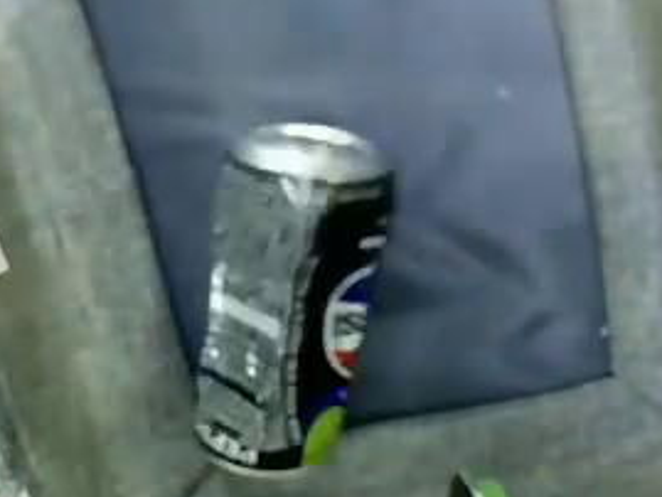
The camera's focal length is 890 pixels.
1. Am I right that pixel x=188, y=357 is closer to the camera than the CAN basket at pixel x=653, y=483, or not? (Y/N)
N.
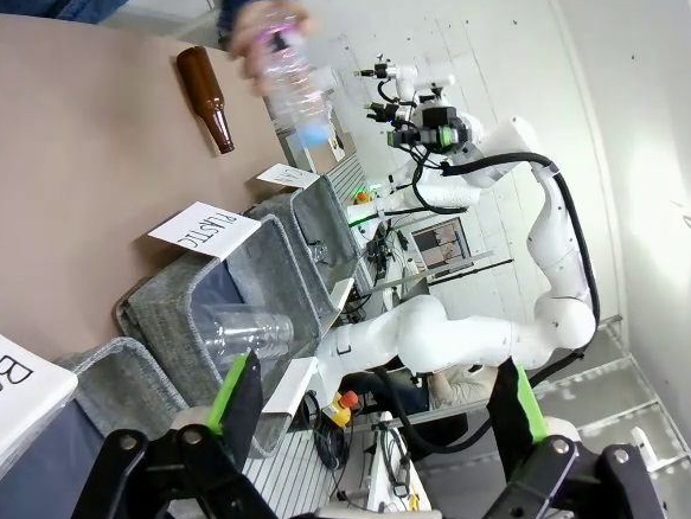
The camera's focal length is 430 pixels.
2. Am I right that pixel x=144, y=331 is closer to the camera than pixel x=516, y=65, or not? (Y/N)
Y.
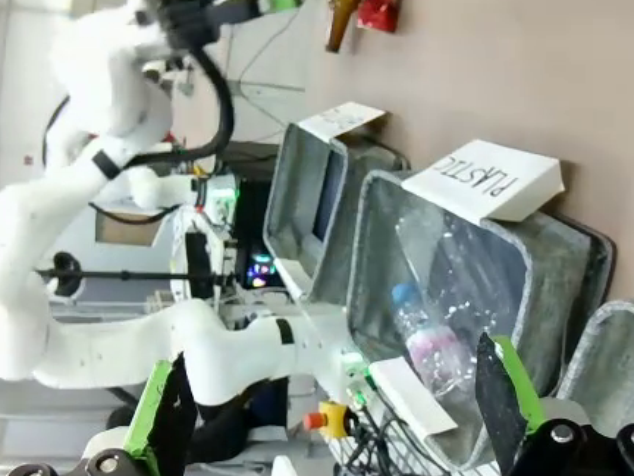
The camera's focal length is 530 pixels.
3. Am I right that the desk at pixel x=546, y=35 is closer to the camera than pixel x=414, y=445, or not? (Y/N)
Y.
